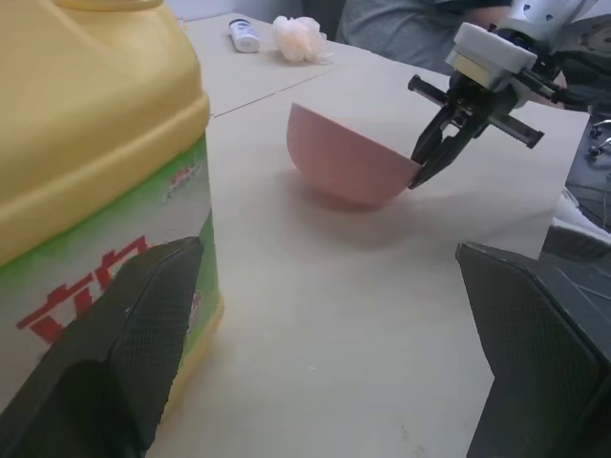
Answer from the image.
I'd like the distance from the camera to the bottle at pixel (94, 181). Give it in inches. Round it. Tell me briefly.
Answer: Roughly 4 inches.
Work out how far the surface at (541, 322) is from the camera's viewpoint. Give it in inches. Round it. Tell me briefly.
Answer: Approximately 3 inches.
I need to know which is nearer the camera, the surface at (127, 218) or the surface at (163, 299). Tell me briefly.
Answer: The surface at (163, 299) is closer to the camera.
